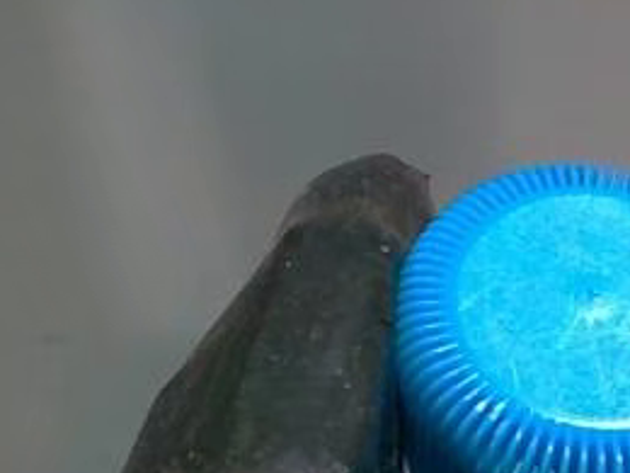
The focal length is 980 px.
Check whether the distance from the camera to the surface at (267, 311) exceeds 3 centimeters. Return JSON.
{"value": true}
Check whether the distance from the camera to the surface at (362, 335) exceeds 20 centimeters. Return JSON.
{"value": false}
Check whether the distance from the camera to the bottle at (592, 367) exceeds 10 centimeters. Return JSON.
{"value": false}
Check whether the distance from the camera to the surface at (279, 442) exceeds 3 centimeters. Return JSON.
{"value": true}
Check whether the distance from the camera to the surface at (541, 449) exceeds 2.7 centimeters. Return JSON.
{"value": true}
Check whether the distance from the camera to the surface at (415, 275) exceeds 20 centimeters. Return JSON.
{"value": false}
